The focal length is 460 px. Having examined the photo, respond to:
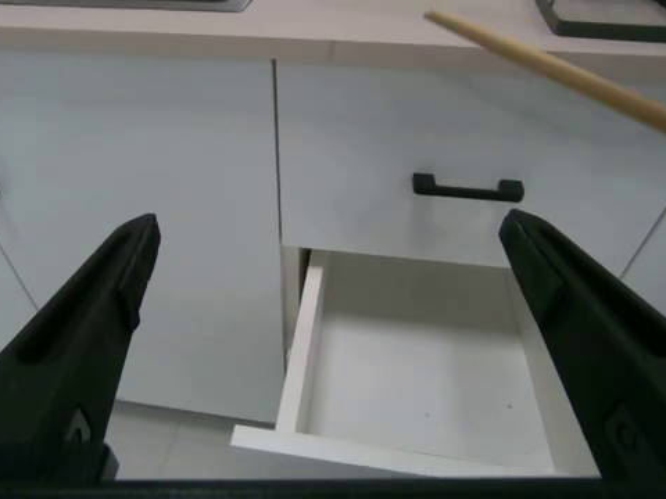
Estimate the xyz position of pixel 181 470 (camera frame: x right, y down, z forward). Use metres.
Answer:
(-0.280, 0.408, 0.813)

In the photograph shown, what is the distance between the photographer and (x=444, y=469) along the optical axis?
35.4 centimetres

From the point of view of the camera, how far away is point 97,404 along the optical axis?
8.6cm

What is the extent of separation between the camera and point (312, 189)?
1.570ft

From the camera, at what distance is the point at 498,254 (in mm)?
515

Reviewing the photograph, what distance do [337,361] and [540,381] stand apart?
0.261 m

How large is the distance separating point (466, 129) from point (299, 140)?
0.156 meters

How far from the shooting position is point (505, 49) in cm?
35.6

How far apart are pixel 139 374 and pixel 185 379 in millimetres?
82

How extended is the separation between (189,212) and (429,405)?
15.08 inches

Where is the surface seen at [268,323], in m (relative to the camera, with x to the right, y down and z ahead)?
(-0.090, 0.103, 0.622)

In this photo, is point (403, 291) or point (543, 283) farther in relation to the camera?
point (403, 291)

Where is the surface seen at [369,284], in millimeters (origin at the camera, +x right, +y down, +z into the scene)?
(56, 57, 728)

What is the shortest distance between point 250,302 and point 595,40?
454 mm

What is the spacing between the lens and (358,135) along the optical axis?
436mm

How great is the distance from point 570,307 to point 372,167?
0.366 m

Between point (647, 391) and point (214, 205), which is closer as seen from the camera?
point (647, 391)

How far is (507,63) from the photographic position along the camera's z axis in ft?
1.207

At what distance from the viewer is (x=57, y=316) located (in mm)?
85

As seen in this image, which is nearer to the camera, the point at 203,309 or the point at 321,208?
the point at 321,208

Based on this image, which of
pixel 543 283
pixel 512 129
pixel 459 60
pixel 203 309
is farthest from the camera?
pixel 203 309

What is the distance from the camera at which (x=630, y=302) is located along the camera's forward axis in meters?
0.095

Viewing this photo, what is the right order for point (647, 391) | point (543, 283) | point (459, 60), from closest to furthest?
point (647, 391), point (543, 283), point (459, 60)
